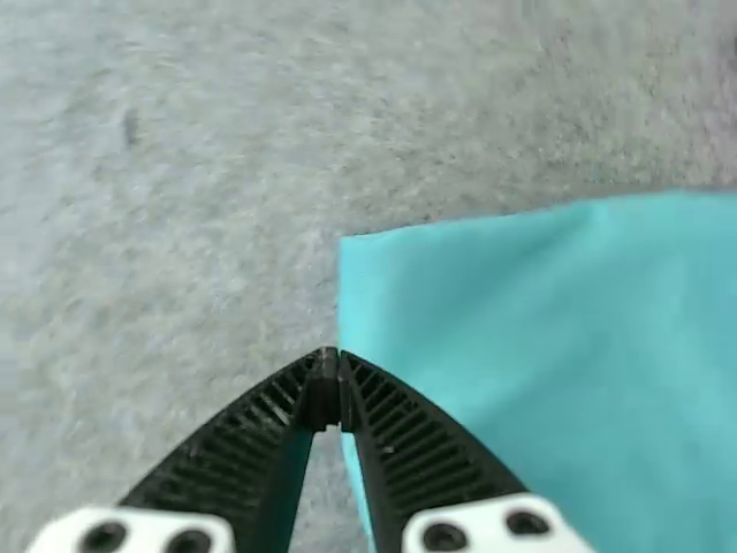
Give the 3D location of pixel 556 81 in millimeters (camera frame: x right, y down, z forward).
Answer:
(89, -84, 233)

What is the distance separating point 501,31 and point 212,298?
17.3 cm

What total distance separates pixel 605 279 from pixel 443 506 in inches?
6.21

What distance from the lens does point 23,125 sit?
0.723ft

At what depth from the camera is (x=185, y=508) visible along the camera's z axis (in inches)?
3.10

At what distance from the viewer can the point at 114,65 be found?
0.23 meters

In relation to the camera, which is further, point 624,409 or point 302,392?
point 624,409

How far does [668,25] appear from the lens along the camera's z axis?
0.789 feet

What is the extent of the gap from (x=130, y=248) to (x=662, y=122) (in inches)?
9.25

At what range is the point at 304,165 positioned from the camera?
222mm

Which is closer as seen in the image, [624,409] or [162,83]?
[624,409]

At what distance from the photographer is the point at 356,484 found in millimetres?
203

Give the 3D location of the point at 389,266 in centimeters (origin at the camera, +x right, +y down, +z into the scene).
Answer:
(1.3, -0.2, 20.6)

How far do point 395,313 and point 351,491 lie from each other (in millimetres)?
71

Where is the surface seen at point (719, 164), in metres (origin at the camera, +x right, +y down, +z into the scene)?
(0.160, -0.047, 0.231)

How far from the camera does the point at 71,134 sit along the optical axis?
0.22m

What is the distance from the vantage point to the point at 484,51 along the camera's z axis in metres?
0.23

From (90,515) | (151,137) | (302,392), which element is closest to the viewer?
(90,515)

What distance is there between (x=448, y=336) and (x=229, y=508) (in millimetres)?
134

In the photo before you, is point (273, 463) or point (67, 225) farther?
point (67, 225)

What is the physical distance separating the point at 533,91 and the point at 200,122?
14.6 cm

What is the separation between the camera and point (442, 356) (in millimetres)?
200

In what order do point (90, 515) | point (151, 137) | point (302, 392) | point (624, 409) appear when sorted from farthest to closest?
1. point (151, 137)
2. point (624, 409)
3. point (302, 392)
4. point (90, 515)
